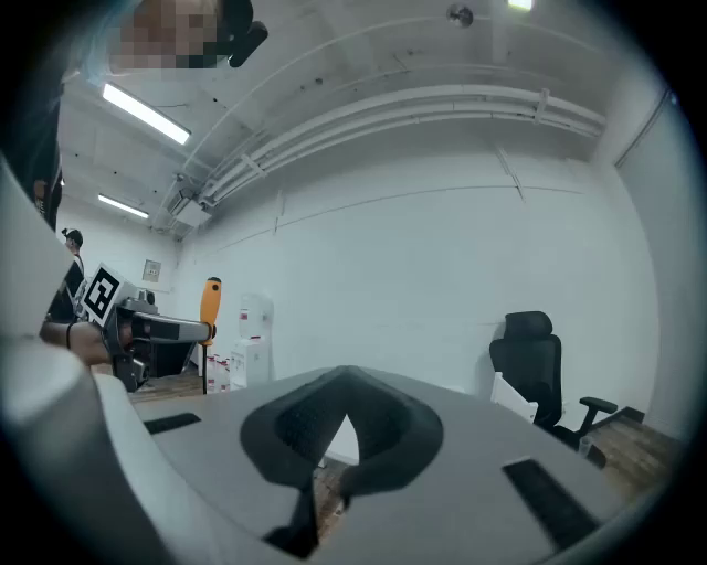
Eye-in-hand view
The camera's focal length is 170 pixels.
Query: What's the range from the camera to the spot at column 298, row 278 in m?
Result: Roughly 1.52 m.
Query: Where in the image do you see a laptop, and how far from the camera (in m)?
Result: No laptop in view, so I can't say.
